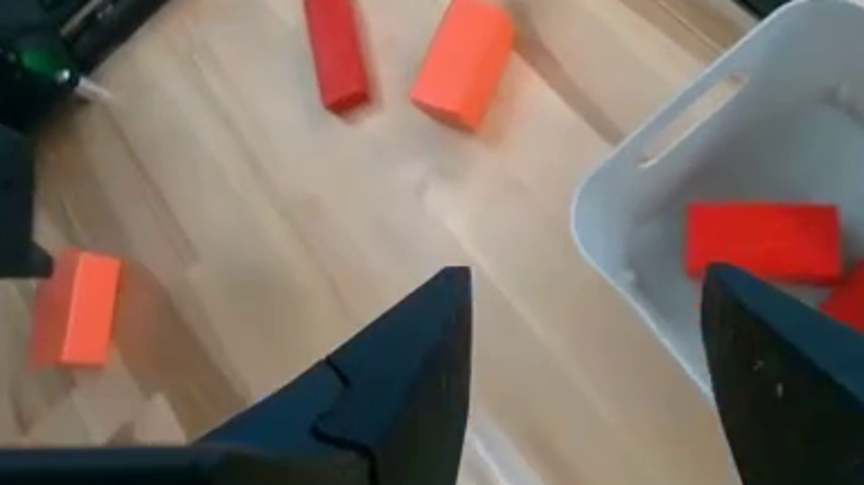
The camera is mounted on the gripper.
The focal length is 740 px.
**Looking at a transparency of this image from the side where it reads correctly, is the orange-red block near (774, 237) to the left or right?
A) right B) left**
A)

**Suppose the camera were aimed squarely at the orange block near (470, 50). Which way, left or right, should it pan to center the orange-red block near (774, 237)?
A) left B) right**
B)

